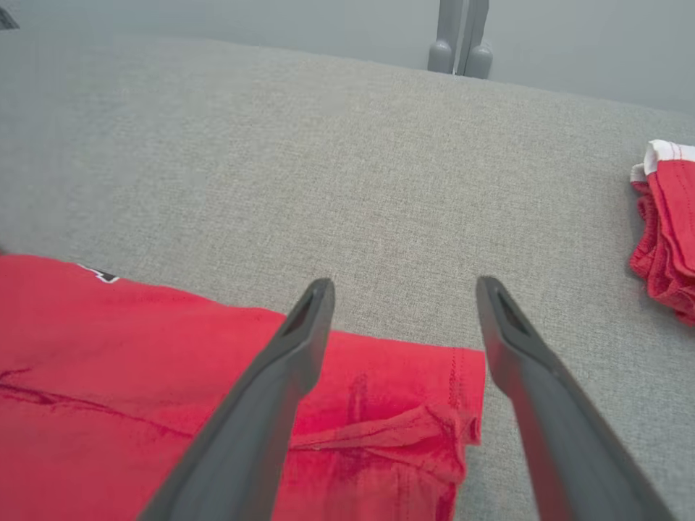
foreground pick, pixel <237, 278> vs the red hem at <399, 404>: red hem at <399, 404>
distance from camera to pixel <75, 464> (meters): 0.193
